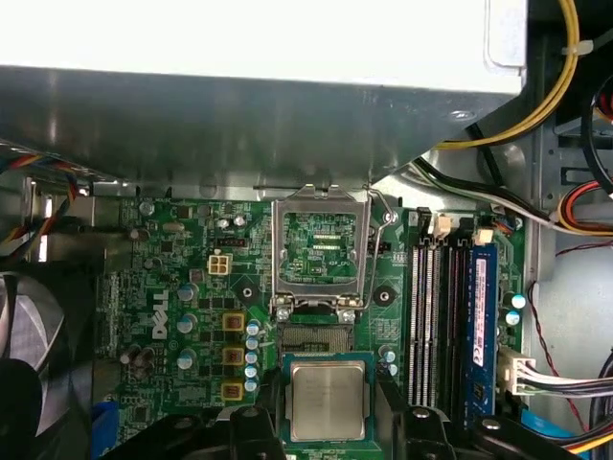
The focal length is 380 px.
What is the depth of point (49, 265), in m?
0.129
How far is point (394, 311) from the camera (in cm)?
21.0
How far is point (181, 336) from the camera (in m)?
0.204
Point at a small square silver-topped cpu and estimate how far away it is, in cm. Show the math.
Location: (329, 412)
Edges: (328, 361), (328, 440)
Span in pixels = 440 − 361 = 79 px
Actual span ≈ 3.2 cm
Depth = focal length × actual span / span in pixels = 380 × 3.2 / 79 = 15.4 cm
